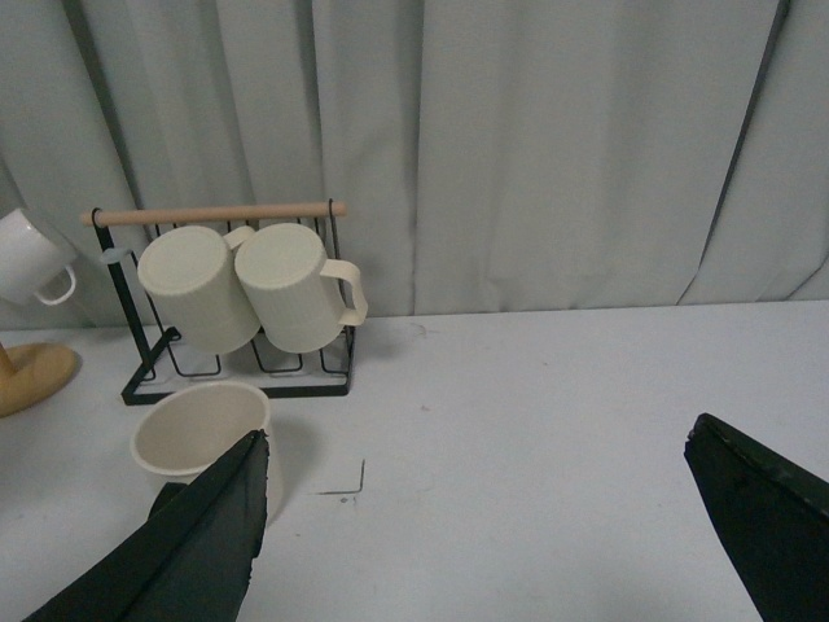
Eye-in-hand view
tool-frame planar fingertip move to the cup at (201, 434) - left by 177 millimetres; down by 213 millimetres
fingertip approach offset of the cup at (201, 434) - 228 millimetres
